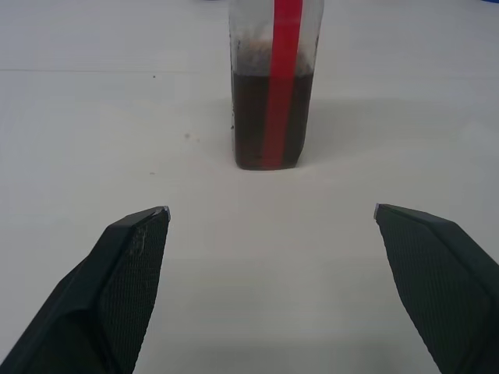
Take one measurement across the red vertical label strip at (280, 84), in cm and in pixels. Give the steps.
Actual size ≈ 1.2 cm
Edge pixels: (269, 83), (292, 85)
Size in the image = √((292 − 269)² + (85 − 83)²) = 23 px
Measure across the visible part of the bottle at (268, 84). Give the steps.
Actual size ≈ 4.2 cm
Edge pixels: (231, 84), (311, 84)
Size in the image = 311 − 231 = 80 px
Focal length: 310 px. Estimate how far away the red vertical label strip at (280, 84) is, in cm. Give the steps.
Depth = focal length × actual size / size in the image = 310 × 1.2 / 23 = 16.2 cm
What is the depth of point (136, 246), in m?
0.075
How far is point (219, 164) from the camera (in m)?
0.193
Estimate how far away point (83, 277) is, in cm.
6.2
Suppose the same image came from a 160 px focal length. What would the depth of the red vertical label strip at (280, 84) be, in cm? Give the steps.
Depth = focal length × actual size / size in the image = 160 × 1.2 / 23 = 8.3 cm
